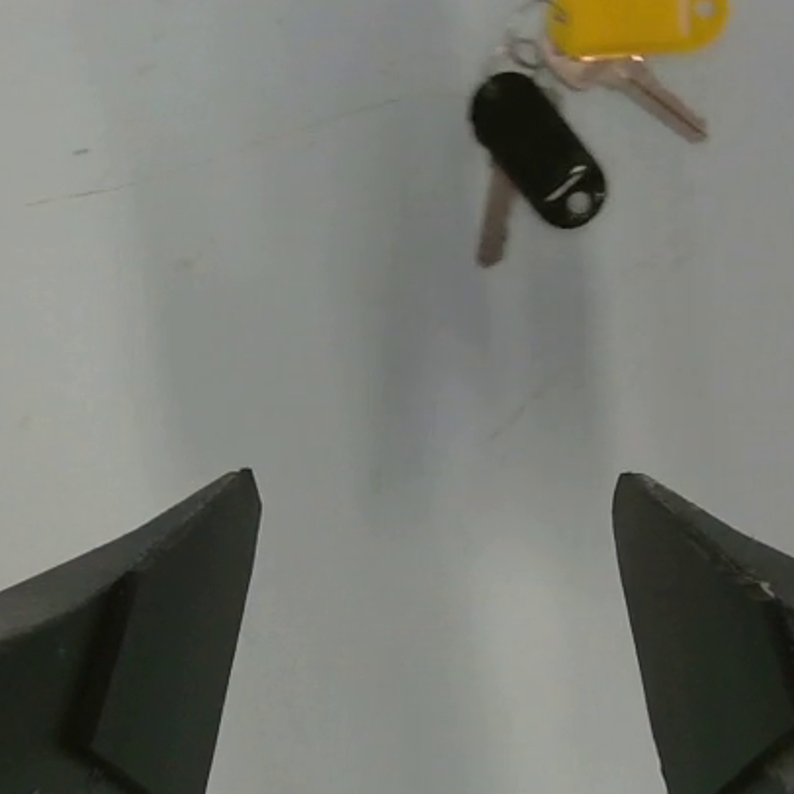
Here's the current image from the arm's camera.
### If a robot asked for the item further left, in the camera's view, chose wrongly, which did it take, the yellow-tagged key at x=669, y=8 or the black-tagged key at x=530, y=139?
the yellow-tagged key

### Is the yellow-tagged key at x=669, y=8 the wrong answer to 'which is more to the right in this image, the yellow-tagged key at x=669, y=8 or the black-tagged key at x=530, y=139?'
no

